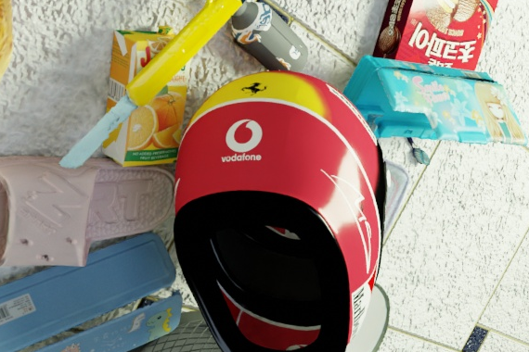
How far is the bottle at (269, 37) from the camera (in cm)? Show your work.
Edges: (237, 10), (305, 66)
Physical span ≈ 8.7 cm
Span in pixels = √((305 − 237)² + (66 − 10)²) = 88 px
Focal length ≈ 850 px
Distance from the camera = focal length × physical span / span in pixels = 850 × 8.7 / 88 = 84.0 cm
